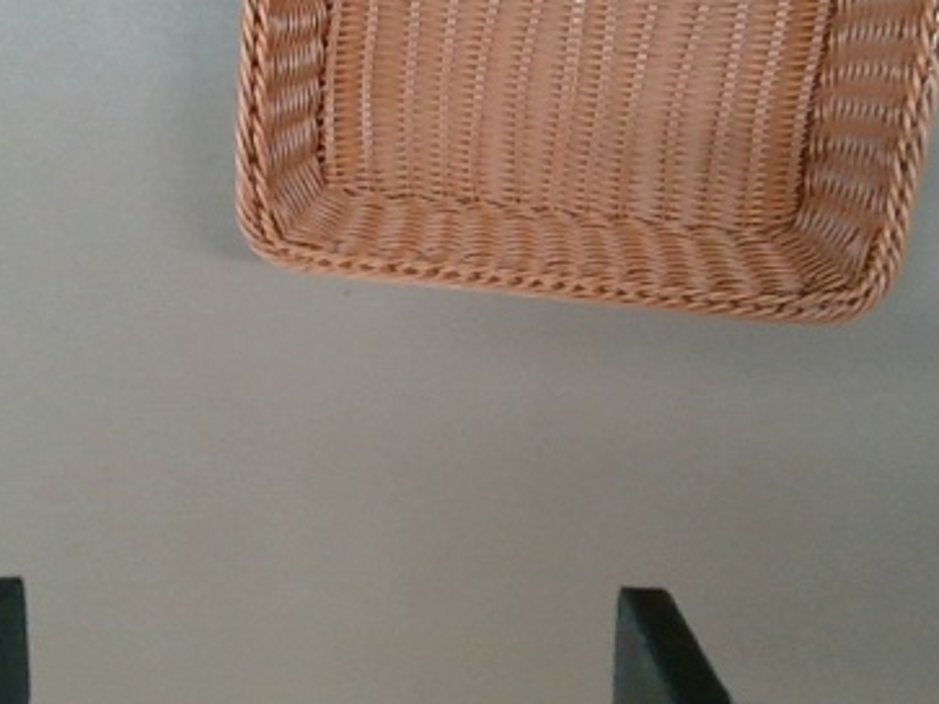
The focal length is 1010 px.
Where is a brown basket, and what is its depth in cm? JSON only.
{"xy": [588, 45], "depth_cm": 55.5}
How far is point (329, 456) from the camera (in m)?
0.615
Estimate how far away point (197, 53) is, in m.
0.565
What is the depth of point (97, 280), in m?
0.596
